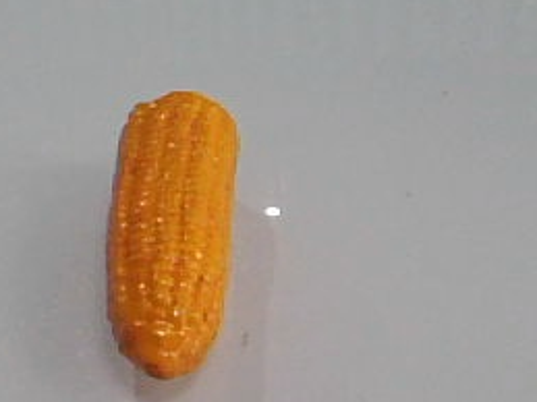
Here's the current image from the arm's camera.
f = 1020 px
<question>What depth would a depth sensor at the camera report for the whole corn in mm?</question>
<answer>Approx. 331 mm.</answer>
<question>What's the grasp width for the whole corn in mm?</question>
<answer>Approx. 42 mm.</answer>
